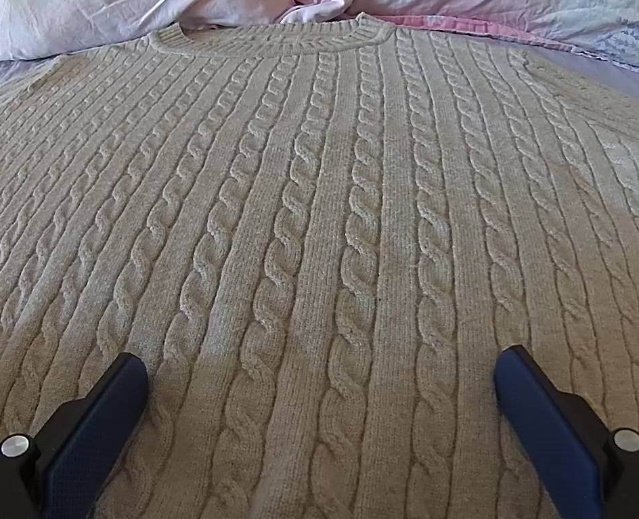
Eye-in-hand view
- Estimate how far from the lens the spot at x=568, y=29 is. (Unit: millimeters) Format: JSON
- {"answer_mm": 332}
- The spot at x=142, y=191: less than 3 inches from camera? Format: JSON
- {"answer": false}
